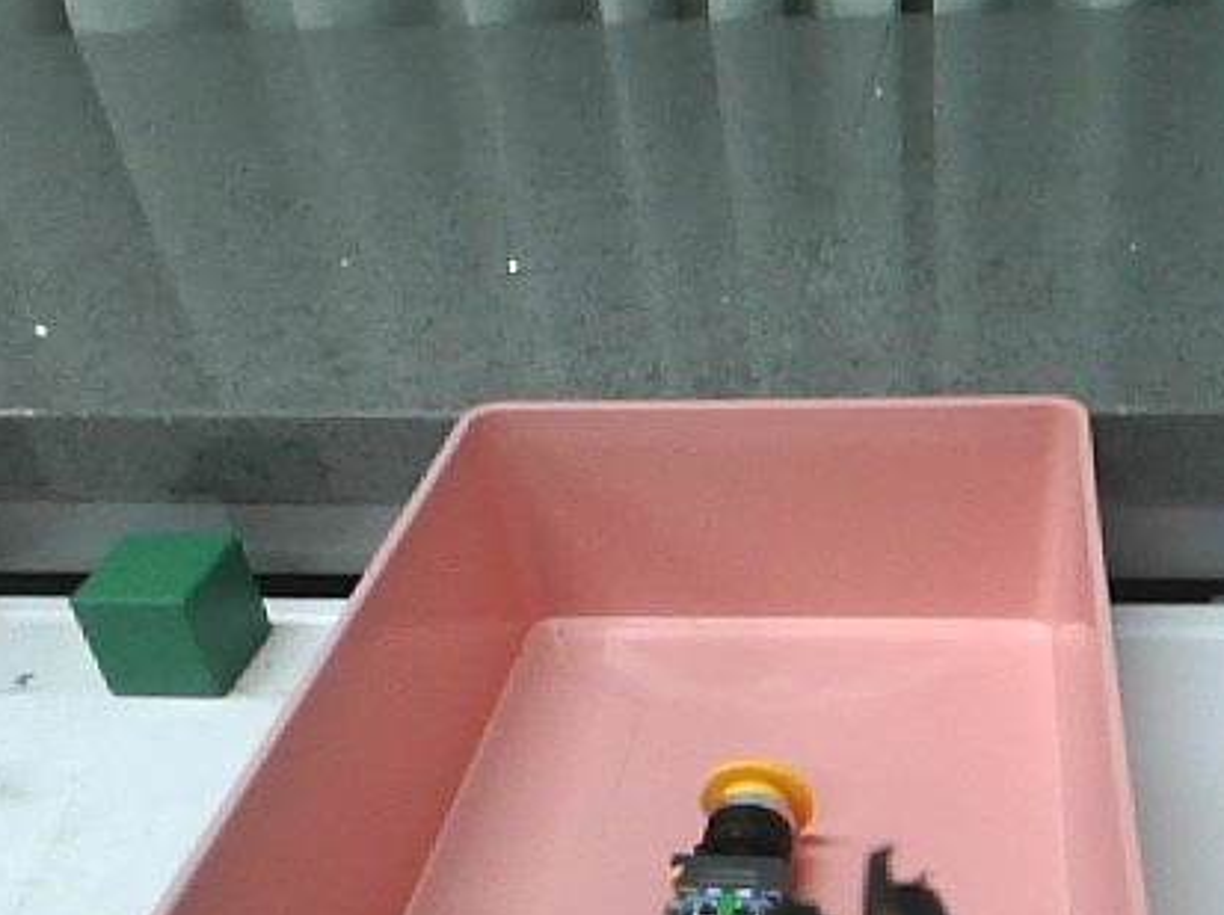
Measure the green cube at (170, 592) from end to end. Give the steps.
True span ≈ 6.5 cm
Opposite edges: (170, 534), (170, 694)
Span in pixels = 694 − 534 = 160 px
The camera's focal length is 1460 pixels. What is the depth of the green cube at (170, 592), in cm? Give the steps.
Depth = focal length × true span / span in pixels = 1460 × 6.5 / 160 = 59.3 cm
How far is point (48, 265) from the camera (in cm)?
73.2
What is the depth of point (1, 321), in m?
0.676
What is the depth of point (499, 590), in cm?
57.9
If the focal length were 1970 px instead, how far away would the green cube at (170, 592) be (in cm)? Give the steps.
Depth = focal length × true span / span in pixels = 1970 × 6.5 / 160 = 80.0 cm
